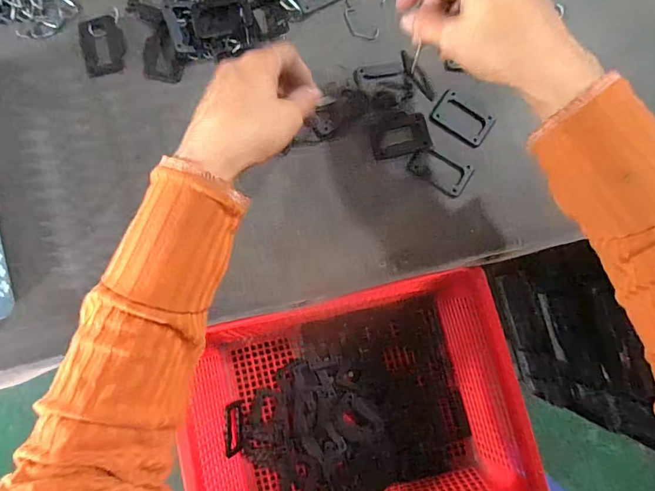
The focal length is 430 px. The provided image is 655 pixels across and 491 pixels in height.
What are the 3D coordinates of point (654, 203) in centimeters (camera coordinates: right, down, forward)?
(17.6, -2.3, 23.1)

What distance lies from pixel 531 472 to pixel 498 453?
4.7 centimetres

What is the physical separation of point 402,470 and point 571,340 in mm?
285

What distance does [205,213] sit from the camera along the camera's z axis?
0.807ft

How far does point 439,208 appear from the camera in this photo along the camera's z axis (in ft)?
1.23

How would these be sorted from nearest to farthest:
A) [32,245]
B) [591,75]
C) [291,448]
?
[591,75] → [32,245] → [291,448]

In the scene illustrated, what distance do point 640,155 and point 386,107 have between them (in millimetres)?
209

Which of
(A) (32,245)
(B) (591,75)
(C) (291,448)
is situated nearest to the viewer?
(B) (591,75)

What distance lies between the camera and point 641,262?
0.25 m

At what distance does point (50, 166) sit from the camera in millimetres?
378

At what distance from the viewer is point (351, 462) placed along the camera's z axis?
0.45 meters

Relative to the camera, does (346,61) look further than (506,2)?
Yes

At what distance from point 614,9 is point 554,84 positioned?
0.862 ft

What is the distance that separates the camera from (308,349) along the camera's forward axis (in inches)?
18.72

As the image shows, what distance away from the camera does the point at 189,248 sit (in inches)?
9.62

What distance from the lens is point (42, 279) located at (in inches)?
14.65

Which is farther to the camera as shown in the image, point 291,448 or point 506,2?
point 291,448

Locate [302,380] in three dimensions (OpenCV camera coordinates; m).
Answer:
(-0.028, 0.148, 0.470)

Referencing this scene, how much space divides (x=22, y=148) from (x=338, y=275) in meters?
0.30

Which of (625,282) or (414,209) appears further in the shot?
(414,209)

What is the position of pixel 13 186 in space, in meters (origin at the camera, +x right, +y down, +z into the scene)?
(-0.274, -0.052, 0.373)

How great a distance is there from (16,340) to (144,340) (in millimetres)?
212

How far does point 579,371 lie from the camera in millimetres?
554
